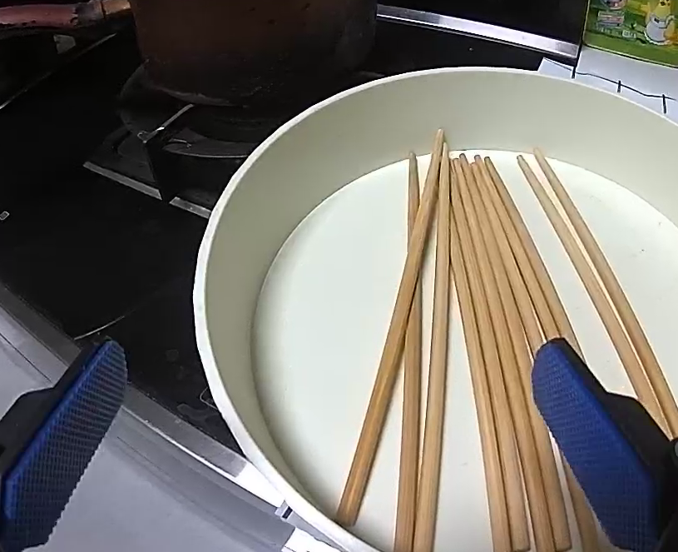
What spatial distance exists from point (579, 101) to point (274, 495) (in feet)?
0.918

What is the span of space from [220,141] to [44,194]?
6.53 inches

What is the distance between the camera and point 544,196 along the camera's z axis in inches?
11.30

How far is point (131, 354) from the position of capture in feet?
0.867

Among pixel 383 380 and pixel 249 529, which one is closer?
pixel 383 380

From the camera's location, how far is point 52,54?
0.522 meters

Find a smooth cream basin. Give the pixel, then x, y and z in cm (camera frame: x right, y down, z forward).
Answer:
[506,94], at (10.6, -11.1, 29.3)

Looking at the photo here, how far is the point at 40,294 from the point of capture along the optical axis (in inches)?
11.53

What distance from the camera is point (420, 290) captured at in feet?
0.815

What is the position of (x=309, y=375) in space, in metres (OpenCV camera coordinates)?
(-0.013, 0.045, 0.226)

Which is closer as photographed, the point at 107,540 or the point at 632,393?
the point at 632,393

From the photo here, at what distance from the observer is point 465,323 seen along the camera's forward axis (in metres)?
0.235

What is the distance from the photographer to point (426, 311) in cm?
24.5

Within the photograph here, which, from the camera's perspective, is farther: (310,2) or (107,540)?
(107,540)

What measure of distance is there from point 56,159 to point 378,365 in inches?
13.34

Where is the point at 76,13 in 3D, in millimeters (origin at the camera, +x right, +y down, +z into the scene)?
(-172, -164, 267)

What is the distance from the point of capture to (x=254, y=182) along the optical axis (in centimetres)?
23.9

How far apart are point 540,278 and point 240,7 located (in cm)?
22.1
